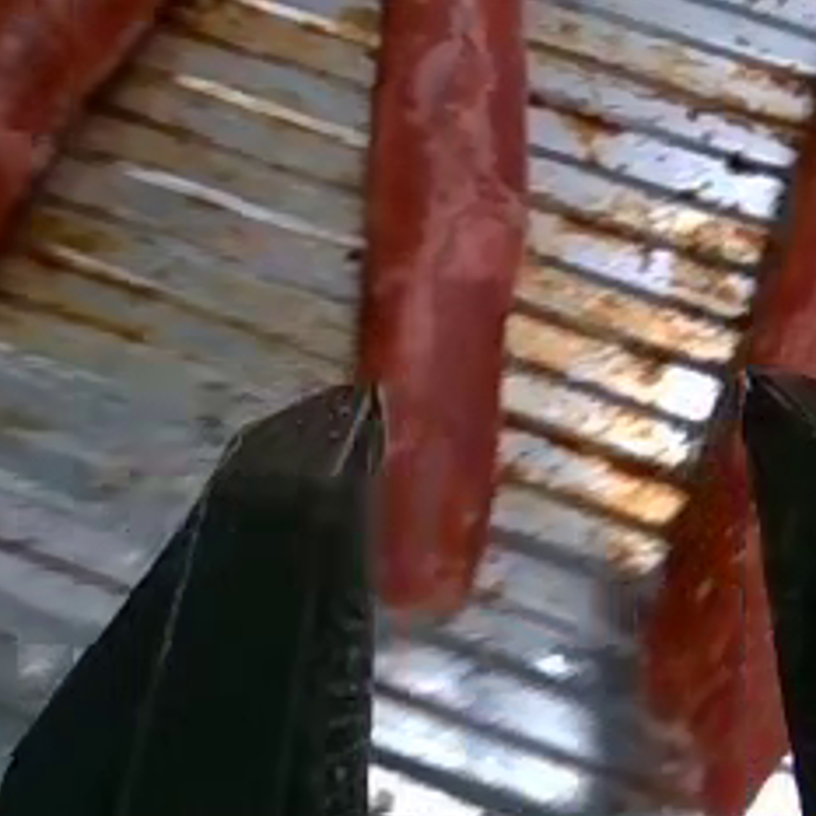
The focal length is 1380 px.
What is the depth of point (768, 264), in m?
0.16
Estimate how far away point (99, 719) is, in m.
0.06
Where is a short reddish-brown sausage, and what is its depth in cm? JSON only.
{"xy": [446, 159], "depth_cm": 14.4}
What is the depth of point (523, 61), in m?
0.15
